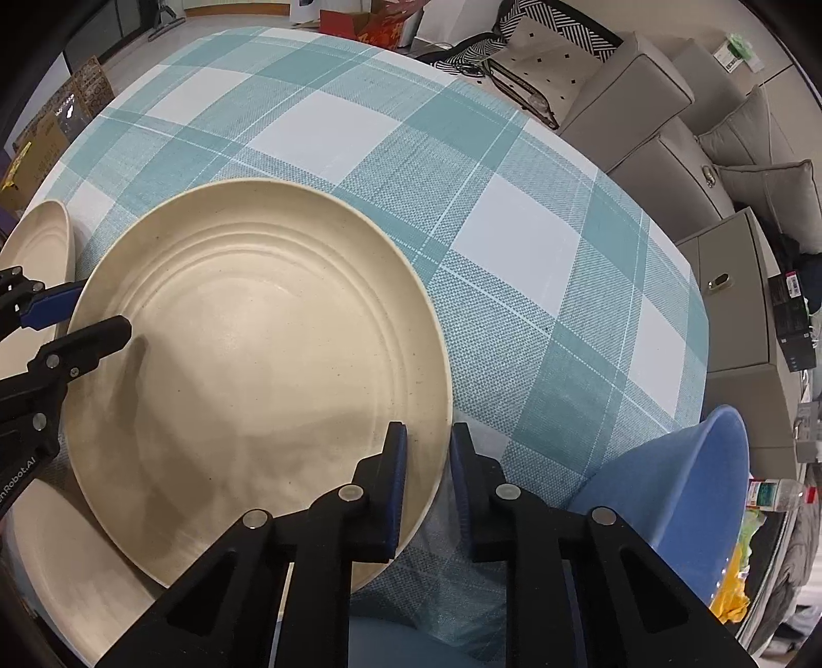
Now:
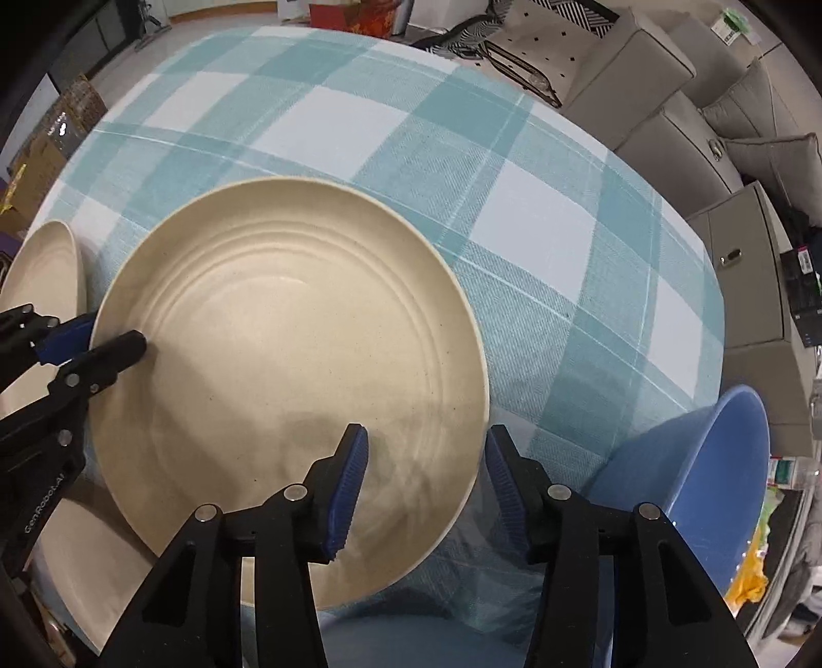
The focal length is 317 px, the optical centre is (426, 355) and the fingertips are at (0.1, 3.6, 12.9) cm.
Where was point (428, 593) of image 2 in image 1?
[394, 603]
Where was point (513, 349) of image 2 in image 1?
[489, 360]
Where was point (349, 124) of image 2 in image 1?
[342, 129]
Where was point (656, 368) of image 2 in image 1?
[636, 386]
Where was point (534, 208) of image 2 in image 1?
[519, 222]
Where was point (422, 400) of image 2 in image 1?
[389, 408]
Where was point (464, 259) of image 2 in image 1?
[444, 268]
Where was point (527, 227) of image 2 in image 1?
[511, 240]
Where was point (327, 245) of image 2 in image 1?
[306, 251]
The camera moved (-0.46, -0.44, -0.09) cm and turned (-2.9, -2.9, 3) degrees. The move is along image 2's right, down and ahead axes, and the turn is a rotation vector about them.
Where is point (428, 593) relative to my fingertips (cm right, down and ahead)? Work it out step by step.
Match in image 1: (394, 603)
Lens distortion: too large to triangulate
Depth by eye ≈ 13.6 cm
Right of the camera ≈ 0.1 cm
Down from the camera ≈ 12.9 cm
From the fingertips = (right, down, depth) - fingertips = (0.1, 12.9, 13.6) - (0.1, 3.6, 12.9) = (0.0, 9.3, 0.7) cm
Between the fingers? no
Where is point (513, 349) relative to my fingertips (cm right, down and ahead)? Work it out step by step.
Match in image 1: (489, 360)
Lens distortion: small
With the camera's turn undone = (489, 360) rotated by (2.9, 2.9, -3) degrees = (506, 340)
Shift in y = 340 - 349 = -9 px, too small to triangulate
Depth by eye ≈ 16.0 cm
Right of the camera = (x - centre x) · depth / focal length = (513 - 426) · 16.0 / 317 = 4.4 cm
Down from the camera = (y - centre y) · depth / focal length = (349 - 355) · 16.0 / 317 = -0.3 cm
From the fingertips = (right, down, depth) - fingertips = (4.4, -0.3, 16.0) - (0.1, 3.6, 12.9) = (4.3, -3.9, 3.1) cm
Between the fingers? no
